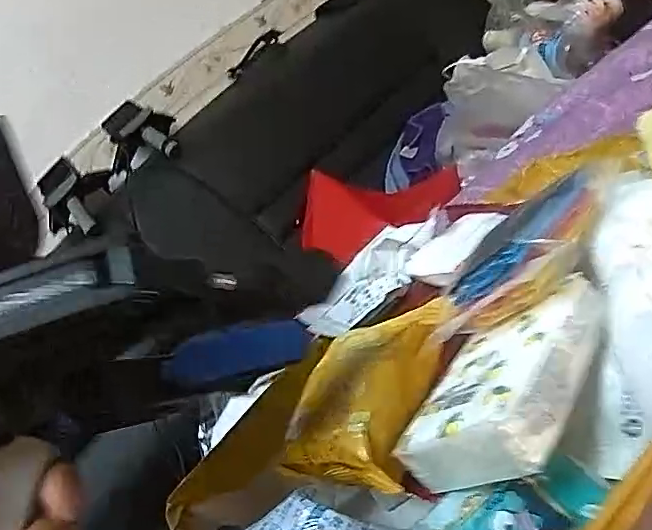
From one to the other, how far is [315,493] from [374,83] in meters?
1.214

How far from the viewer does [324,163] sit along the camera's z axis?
1.260 metres

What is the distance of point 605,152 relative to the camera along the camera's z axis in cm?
31.1

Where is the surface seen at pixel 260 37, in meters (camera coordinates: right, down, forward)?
(-0.163, -0.549, 1.410)

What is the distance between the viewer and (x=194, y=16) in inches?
54.30

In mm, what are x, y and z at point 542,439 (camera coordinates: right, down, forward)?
(59, 46, 155)

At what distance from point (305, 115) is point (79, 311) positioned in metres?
1.174

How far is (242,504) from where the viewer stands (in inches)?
11.16

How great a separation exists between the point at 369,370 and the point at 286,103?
112.5cm

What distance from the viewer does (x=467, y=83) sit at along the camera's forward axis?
3.494 ft

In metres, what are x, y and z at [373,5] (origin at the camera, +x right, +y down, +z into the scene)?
(0.097, -0.618, 1.368)

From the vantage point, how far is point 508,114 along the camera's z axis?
3.388ft

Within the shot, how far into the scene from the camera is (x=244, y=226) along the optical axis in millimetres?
1174

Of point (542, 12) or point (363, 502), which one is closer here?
point (363, 502)

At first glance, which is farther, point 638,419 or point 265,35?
point 265,35

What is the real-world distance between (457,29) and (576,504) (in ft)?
4.551

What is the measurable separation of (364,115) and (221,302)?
3.868 ft

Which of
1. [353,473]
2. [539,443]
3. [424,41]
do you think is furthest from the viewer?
[424,41]

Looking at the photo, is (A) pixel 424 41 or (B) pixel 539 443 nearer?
(B) pixel 539 443

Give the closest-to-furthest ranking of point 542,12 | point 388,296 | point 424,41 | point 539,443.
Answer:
point 539,443 → point 388,296 → point 542,12 → point 424,41

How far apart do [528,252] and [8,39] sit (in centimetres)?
137.0

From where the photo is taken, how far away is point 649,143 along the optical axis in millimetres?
252

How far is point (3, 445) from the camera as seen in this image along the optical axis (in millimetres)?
171
